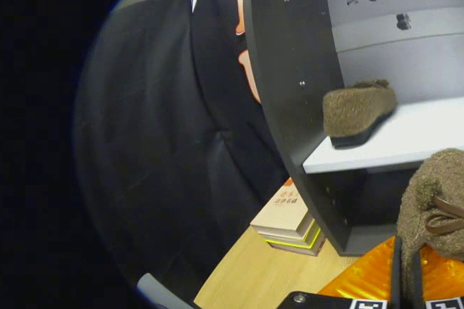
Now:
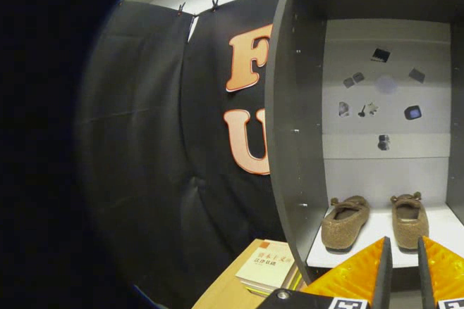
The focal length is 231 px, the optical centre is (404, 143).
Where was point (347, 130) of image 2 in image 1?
[359, 17]
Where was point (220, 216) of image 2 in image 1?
[248, 168]
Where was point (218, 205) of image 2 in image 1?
[243, 157]
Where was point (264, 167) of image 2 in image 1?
hidden
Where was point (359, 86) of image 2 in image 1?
out of view
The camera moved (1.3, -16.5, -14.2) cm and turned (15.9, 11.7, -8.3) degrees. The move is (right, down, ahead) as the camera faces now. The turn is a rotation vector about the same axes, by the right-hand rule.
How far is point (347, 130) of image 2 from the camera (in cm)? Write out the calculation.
Same point in image 1: (359, 17)
Lens distortion: too large to triangulate
Estimated depth ≈ 61.5 cm
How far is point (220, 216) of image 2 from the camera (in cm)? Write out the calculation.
Same point in image 1: (248, 168)
Lens distortion: too large to triangulate
Estimated depth ≈ 73.4 cm
